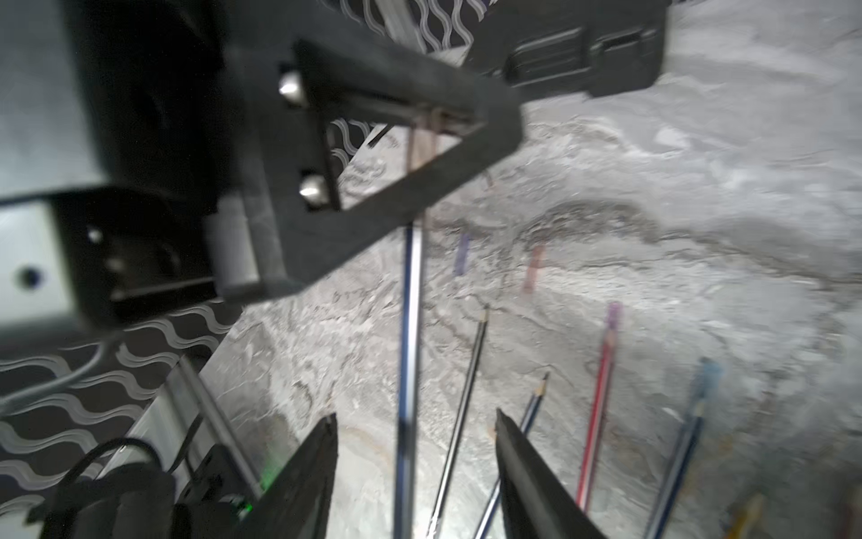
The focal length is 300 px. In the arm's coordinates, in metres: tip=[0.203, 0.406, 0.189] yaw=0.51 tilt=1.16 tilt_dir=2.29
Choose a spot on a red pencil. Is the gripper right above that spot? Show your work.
Red pencil: at (609, 345)
Where the gripper would land: (522, 477)
Error right in the image ≈ 0.083 m
Error up in the image ≈ 0.079 m
Image right, in the arm's axes = (cos(yaw), sin(yaw)) = (cos(0.51), sin(0.51)) = (0.873, 0.488)
Image up, in the arm's axes = (-sin(yaw), cos(yaw)) = (-0.488, 0.873)
Move = error right × image right + error up × image up = 0.083 × (0.873, 0.488) + 0.079 × (-0.488, 0.873) = (0.034, 0.109) m
Target = tip + move = (0.203, 0.406) + (0.034, 0.109) = (0.237, 0.515) m
Distance to move = √(0.034² + 0.109²) = 0.114 m
Lined up (within 0.02 m)? 0.114 ≥ 0.02, so no
